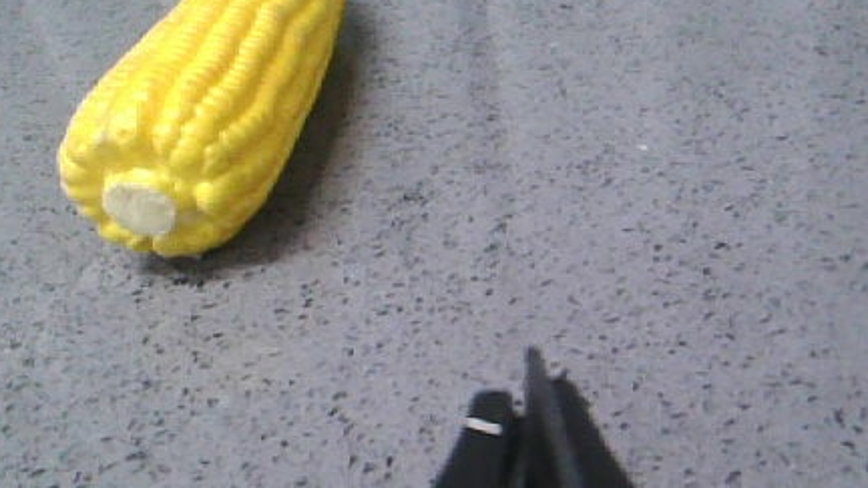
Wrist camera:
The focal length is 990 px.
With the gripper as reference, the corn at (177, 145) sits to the left.
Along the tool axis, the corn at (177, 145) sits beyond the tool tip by 12.5 centimeters.
